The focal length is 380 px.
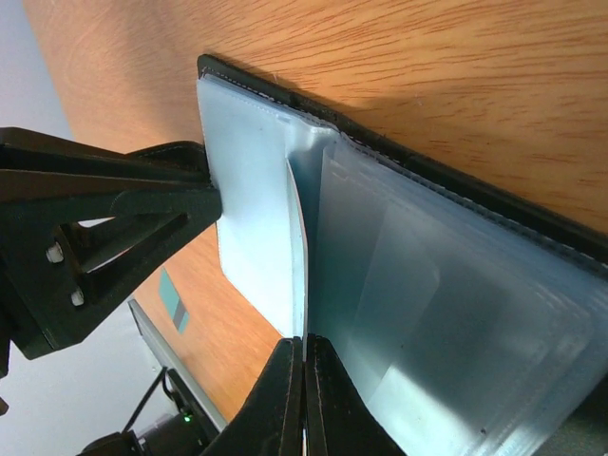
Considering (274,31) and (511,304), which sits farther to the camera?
(274,31)

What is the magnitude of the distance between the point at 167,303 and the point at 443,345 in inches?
14.22

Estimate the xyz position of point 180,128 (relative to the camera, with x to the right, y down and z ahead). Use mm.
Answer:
(-61, -49, 188)

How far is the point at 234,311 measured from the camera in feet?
0.735

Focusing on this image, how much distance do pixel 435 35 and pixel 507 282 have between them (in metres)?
0.047

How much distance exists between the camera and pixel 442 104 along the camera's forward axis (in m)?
0.073

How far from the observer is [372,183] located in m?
0.085

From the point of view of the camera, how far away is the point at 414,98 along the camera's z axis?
0.078 meters

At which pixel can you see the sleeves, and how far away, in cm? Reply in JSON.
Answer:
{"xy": [436, 284], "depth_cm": 7.9}

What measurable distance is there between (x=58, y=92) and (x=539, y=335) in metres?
0.573

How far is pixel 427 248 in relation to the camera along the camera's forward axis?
78 mm

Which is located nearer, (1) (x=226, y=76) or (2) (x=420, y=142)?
(2) (x=420, y=142)

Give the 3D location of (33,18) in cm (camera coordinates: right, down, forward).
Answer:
(-30.8, -23.8, 42.6)

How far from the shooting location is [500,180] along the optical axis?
69 millimetres

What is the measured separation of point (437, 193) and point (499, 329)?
0.092 ft

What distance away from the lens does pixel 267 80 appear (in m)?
0.116

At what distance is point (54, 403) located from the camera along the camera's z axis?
65.0 centimetres

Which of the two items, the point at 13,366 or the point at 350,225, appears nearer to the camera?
the point at 350,225
